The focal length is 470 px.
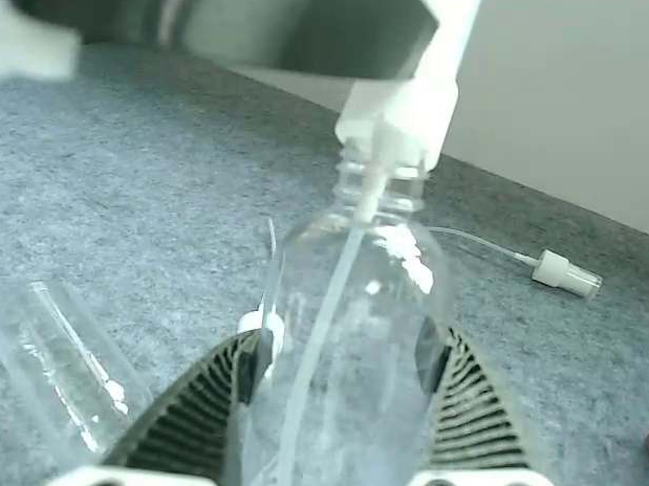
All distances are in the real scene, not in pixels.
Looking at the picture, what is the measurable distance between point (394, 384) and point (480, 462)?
0.035 m

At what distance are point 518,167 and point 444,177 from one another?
7.4 cm

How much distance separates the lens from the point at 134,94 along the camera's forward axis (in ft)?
1.735

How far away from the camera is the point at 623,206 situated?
1.347ft

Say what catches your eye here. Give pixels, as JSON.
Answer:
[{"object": "clear bottle", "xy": [349, 339]}]

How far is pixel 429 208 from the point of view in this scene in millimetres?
402

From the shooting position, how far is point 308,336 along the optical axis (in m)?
0.132

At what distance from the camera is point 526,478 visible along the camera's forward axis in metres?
0.095

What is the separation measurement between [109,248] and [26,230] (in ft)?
0.197

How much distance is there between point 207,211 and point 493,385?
0.283 meters

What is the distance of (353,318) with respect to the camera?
0.128 m

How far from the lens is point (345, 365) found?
0.433 feet

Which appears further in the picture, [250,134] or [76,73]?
[76,73]

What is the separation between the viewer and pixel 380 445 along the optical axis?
0.140 meters

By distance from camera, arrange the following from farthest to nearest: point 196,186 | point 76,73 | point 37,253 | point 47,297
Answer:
point 76,73 → point 196,186 → point 37,253 → point 47,297

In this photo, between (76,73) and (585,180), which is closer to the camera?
(585,180)

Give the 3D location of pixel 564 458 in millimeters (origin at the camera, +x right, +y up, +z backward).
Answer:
(117, -105, -227)

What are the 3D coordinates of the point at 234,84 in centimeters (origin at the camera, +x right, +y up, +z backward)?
(-11.1, 19.6, -59.0)
